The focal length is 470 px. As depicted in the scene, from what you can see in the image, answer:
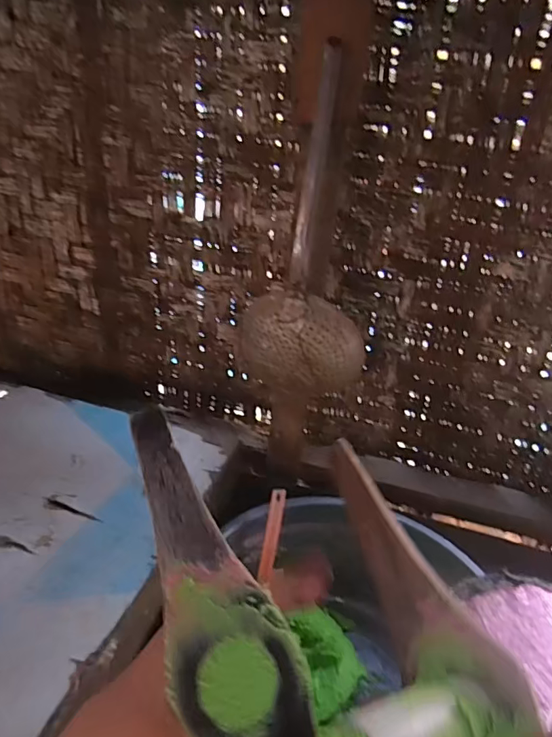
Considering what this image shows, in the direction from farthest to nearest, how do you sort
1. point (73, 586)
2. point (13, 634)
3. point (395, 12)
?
point (395, 12), point (73, 586), point (13, 634)

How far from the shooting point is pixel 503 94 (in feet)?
2.14

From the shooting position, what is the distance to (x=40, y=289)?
3.169 feet

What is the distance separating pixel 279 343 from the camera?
0.65 m

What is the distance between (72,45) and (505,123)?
2.210 feet

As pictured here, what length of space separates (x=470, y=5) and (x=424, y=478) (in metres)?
0.74

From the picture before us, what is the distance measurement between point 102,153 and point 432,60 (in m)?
0.54

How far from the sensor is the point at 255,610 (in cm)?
24.8

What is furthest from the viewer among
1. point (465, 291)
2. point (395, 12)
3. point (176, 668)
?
point (465, 291)

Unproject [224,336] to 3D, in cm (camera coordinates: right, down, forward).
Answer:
(-9.8, -6.0, 90.7)

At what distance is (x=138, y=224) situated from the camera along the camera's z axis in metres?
0.84

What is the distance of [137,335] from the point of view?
3.139 ft

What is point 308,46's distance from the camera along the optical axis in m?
0.55

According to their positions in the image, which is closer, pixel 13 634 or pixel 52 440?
pixel 13 634

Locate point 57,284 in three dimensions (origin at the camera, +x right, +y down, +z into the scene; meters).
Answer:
(-0.438, -0.168, 0.953)

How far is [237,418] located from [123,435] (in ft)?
0.98

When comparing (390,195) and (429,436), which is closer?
(390,195)

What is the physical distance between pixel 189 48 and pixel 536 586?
2.929ft

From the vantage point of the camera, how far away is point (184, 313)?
0.90 m

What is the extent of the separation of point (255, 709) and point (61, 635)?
0.29 meters

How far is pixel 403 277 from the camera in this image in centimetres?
78.0

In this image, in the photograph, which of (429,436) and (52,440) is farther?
(429,436)

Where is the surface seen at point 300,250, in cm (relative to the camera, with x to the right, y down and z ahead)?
(3.1, -15.1, 60.3)
